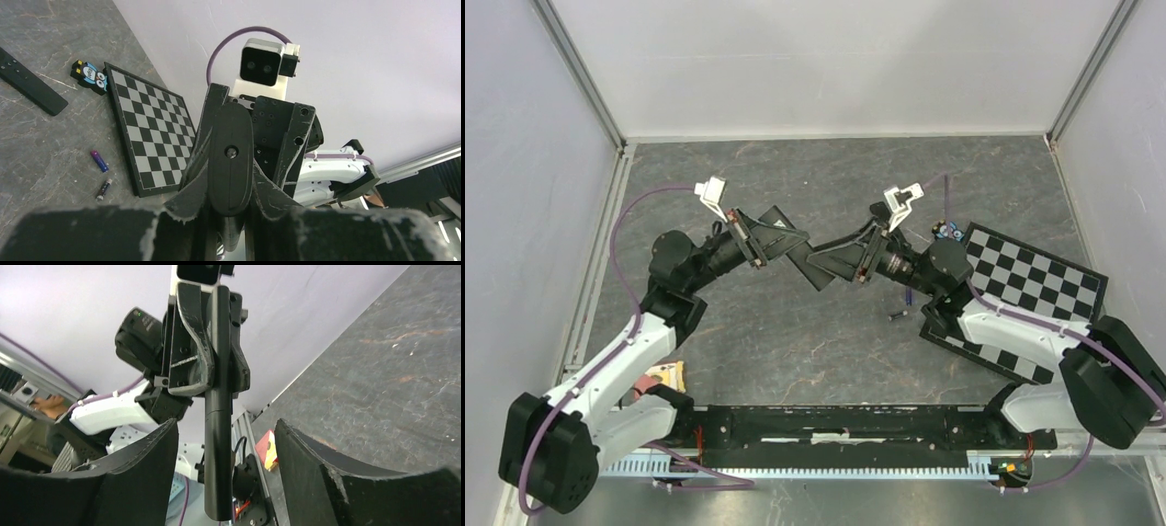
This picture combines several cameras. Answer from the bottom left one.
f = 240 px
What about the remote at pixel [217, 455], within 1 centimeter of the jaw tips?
No.
